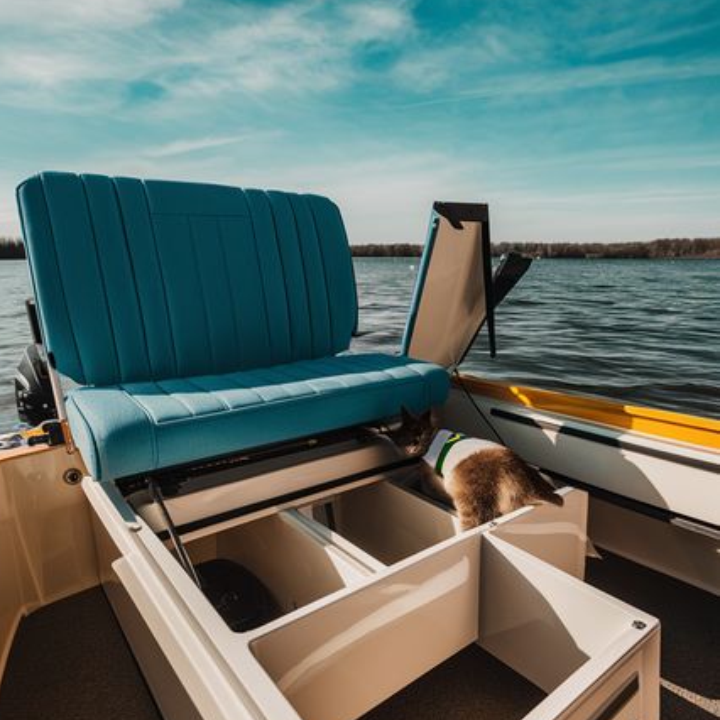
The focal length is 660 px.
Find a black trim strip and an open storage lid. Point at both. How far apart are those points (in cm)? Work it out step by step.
Black trim strip: pixel (249, 455), depth ≈ 157.7 cm
Open storage lid: pixel (452, 286), depth ≈ 198.4 cm
Gap in the image plane ≈ 73.3 cm
Depth gap = 198.4 - 157.7 = 40.7 cm
Straight-line distance = √(gap in the image plane² + depth gap²) = √(73.3² + 40.7²) = 83.8 cm
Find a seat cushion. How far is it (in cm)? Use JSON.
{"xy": [244, 409], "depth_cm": 147.8}
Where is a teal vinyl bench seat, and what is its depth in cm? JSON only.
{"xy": [203, 318], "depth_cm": 178.8}
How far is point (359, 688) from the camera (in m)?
1.105
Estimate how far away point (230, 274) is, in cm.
183.1
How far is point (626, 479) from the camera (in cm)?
155.0
